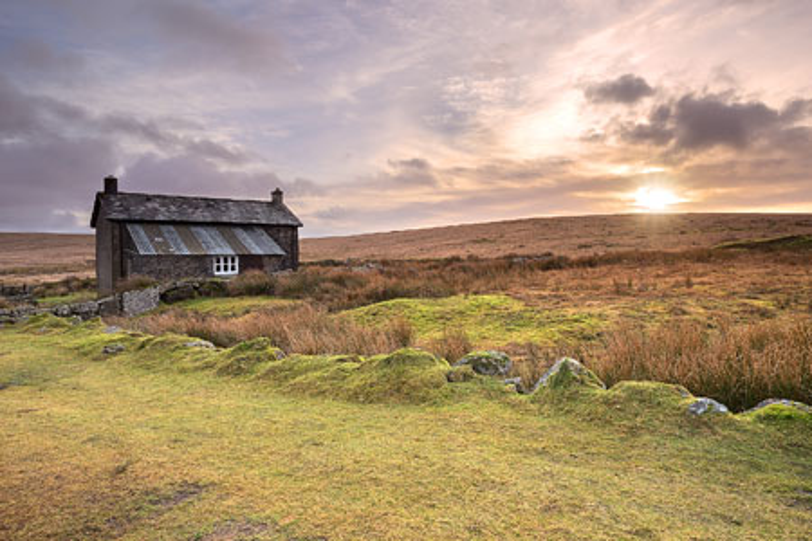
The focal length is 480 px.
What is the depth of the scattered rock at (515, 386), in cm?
500.0
